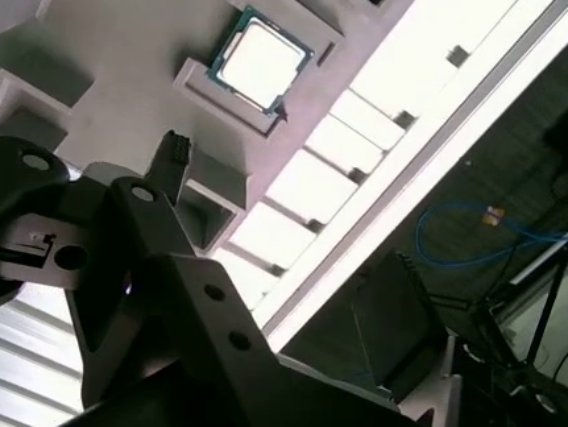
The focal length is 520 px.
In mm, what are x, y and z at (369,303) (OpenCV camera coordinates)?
(24, 26, 148)

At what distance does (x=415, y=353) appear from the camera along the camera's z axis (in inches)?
4.97

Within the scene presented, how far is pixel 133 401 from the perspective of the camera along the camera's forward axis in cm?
6.9

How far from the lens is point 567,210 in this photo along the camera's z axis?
1323 mm

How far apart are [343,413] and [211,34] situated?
0.21m

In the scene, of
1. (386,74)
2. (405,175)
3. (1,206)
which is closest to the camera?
(1,206)

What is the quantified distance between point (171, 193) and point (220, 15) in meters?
0.16

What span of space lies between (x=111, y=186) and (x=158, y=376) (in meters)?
0.05

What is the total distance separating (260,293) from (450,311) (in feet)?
3.82

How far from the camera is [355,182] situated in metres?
0.31

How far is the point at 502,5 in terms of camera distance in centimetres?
26.4

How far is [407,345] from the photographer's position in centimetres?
12.8

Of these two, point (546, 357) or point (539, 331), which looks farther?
point (546, 357)

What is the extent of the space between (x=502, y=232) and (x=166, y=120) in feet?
4.06

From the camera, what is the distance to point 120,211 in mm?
102

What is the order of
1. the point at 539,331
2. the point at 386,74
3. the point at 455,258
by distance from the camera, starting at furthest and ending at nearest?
the point at 455,258
the point at 539,331
the point at 386,74

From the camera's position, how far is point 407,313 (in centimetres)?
13.5

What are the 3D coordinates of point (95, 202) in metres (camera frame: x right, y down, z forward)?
(-0.039, -0.002, 0.107)

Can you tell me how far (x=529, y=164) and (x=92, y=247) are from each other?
1311 mm

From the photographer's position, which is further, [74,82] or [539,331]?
[539,331]

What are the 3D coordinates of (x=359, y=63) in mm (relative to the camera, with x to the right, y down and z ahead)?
(37, -73, 265)

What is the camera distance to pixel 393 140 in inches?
11.60

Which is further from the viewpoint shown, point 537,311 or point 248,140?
point 537,311
